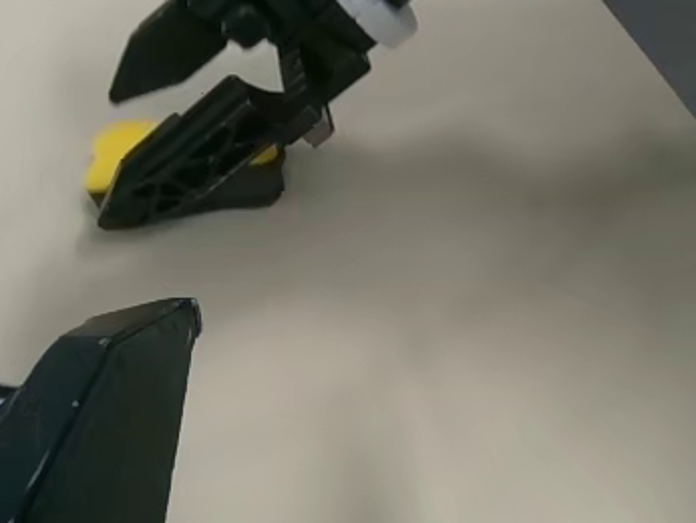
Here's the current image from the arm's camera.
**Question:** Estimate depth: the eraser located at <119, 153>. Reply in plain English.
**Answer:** Its depth is about 32.1 centimeters.

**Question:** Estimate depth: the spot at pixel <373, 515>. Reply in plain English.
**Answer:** The depth is 23.5 centimeters.

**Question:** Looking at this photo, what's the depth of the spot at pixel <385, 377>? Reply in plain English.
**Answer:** Depth: 26.4 centimeters.

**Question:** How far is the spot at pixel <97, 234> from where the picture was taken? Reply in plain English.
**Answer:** It's roughly 32.5 centimeters from the lens.

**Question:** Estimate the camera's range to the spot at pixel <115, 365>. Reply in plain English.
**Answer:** The camera is 7.6 centimeters from the spot at pixel <115, 365>.

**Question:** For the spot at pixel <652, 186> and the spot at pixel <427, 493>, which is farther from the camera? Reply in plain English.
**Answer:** the spot at pixel <652, 186>

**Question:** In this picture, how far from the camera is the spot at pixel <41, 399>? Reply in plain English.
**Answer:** I'd estimate 7.0 centimeters.

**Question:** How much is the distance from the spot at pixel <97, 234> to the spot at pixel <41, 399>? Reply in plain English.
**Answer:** Around 26.7 centimeters, point to point.

